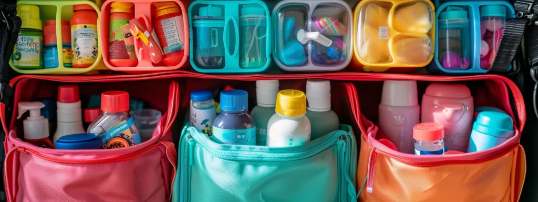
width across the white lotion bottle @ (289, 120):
0.060 meters
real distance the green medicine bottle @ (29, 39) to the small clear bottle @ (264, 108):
0.384 meters
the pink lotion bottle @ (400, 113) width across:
0.065 meters
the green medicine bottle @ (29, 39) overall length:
0.099 meters
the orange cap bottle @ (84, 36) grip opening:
0.041 meters
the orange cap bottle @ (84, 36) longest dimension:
0.099 meters
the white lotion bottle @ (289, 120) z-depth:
0.919 meters
